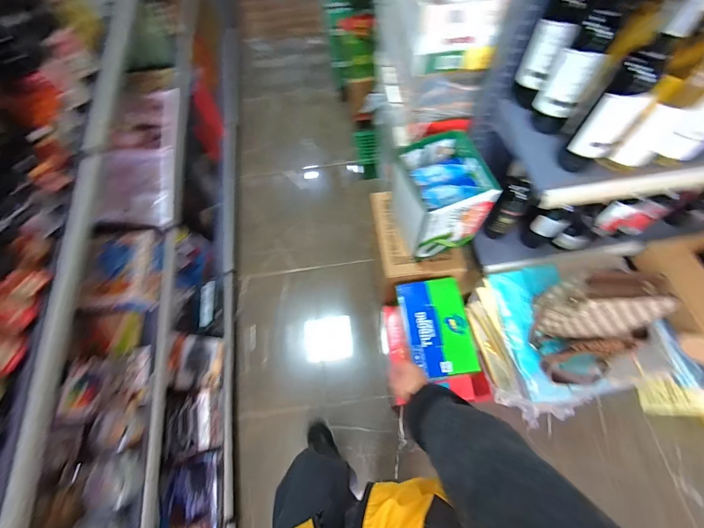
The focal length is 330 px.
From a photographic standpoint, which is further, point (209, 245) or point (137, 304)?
point (209, 245)

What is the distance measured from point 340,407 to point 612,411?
161.3 centimetres

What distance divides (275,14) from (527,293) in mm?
2431

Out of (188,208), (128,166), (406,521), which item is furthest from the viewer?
(188,208)

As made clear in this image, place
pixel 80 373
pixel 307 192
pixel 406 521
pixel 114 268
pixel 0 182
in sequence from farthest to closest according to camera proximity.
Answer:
1. pixel 307 192
2. pixel 114 268
3. pixel 80 373
4. pixel 0 182
5. pixel 406 521

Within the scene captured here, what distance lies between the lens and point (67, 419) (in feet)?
2.387

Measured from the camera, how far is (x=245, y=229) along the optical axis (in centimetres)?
151.8

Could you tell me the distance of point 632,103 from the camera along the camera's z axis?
50.4cm

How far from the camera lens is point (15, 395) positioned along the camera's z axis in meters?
0.529

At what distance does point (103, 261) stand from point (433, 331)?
0.908 metres

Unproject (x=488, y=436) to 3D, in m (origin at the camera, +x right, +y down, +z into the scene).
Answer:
(0.160, 0.203, 0.387)

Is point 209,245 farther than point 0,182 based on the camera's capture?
Yes

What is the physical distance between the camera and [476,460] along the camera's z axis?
36.6 cm

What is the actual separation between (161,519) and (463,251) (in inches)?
45.48

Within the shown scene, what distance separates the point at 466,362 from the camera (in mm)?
865

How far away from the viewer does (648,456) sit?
1.689 metres

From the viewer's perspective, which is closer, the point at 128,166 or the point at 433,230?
the point at 433,230

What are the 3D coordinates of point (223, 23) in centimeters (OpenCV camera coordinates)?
(-74.2, -138.6, 190.4)

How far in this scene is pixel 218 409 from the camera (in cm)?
110.5

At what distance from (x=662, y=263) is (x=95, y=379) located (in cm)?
150.8

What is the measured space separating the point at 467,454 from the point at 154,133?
1.326m

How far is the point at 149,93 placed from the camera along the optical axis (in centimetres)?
116.2

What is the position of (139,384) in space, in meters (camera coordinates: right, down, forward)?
(-0.530, 0.301, 0.824)
